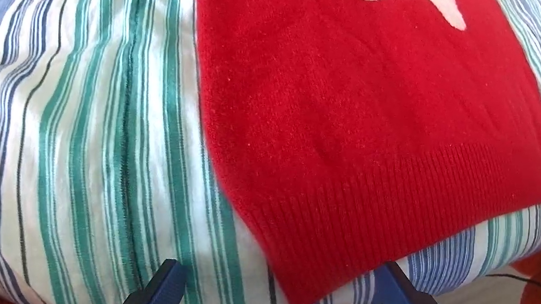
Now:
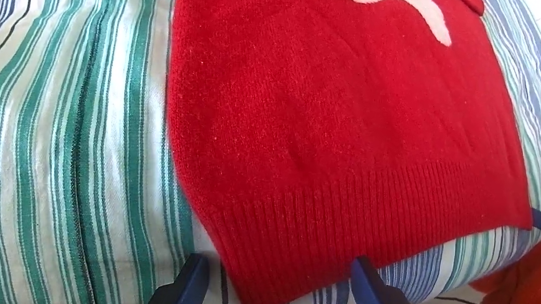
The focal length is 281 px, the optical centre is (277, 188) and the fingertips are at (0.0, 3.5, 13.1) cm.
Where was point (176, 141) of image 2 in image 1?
[214, 149]
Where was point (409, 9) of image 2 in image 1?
out of view
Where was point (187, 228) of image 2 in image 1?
[230, 228]
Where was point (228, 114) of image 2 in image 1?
[258, 122]
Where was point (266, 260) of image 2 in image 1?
[305, 252]
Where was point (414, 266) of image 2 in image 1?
[447, 250]
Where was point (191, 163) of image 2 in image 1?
[229, 167]
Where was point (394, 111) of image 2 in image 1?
[414, 101]
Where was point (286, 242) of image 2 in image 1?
[322, 233]
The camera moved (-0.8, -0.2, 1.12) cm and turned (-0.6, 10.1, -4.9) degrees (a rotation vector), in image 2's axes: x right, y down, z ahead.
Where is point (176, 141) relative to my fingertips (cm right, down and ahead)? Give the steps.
Match in image 1: (214, 149)
Lens distortion: too large to triangulate
Depth by eye ≈ 11.3 cm
Right of the camera ≈ -4.3 cm
Down from the camera ≈ -2.0 cm
Offset = (right, down, depth) − fingertips = (-4.3, -2.0, 11.3) − (0.0, 3.5, 13.1) = (-4.3, -5.5, -1.8) cm
If I closed now, would that point be between the fingertips? no
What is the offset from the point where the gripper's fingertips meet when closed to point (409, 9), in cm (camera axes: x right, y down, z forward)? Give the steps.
Match in image 1: out of view, so can't triangulate
Depth by eye ≈ 19.3 cm
Right of the camera ≈ 11.9 cm
Down from the camera ≈ -16.0 cm
Offset = (right, down, depth) − fingertips = (11.9, -16.0, 19.3) − (0.0, 3.5, 13.1) = (11.9, -19.5, 6.2) cm
If I closed now, would that point be between the fingertips? no
